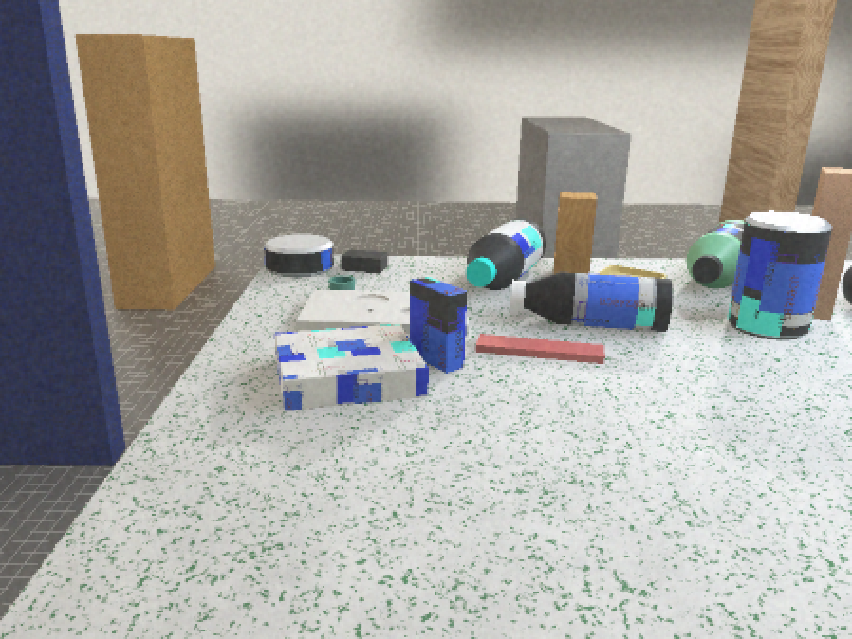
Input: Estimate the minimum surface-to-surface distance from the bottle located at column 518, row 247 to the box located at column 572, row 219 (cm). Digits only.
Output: 1.1
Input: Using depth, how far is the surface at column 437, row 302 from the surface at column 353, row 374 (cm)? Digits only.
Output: 10.1
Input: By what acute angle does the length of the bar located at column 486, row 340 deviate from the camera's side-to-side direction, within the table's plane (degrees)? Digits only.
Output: 12
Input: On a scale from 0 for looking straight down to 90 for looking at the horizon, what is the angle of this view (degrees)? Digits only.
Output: 70
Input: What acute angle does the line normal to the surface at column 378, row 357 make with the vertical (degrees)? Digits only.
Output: 0
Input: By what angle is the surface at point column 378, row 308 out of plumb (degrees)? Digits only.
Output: 87
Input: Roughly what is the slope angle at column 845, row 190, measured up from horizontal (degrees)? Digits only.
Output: 90
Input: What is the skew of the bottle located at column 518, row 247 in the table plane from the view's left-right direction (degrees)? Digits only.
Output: 65
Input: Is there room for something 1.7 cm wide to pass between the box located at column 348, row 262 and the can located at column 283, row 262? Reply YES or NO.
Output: NO
